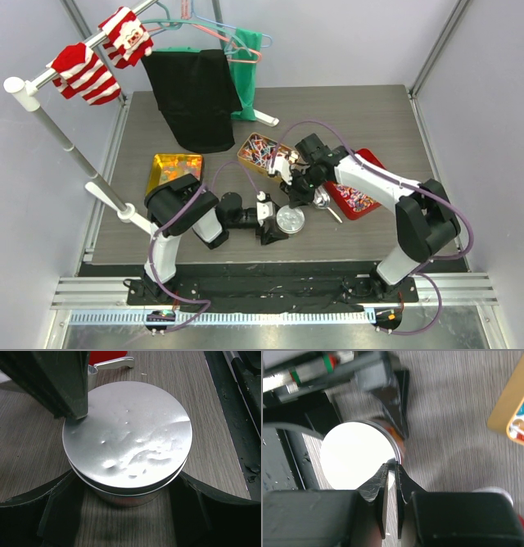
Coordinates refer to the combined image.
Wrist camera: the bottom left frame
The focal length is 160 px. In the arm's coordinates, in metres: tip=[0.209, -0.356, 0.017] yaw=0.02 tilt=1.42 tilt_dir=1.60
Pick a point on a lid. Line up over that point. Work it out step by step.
Lid: at (127, 438)
Going straight down, the gripper lands at: (127, 469)
Error right in the image ~ 0.005 m
Error up in the image ~ -0.007 m (measured parallel to the ground, though from here the point appears above the landing spot)
Image right, in the arm's axes = (cos(yaw), sin(yaw)) = (cos(0.02), sin(0.02)) = (1.000, 0.020)
Image up, in the arm's axes = (-sin(yaw), cos(yaw)) = (-0.020, 1.000)
Move = error right * image right + error up * image up = 0.005 * (1.000, 0.020) + (-0.007) * (-0.020, 1.000) = (0.005, -0.007) m
Target = tip + move = (0.209, -0.356) + (0.005, -0.007) = (0.214, -0.363) m
Distance to move = sqrt(0.005**2 + (-0.007)**2) = 0.009 m
Lined up before the move (within 0.02 m)? 0.009 < 0.02, so yes
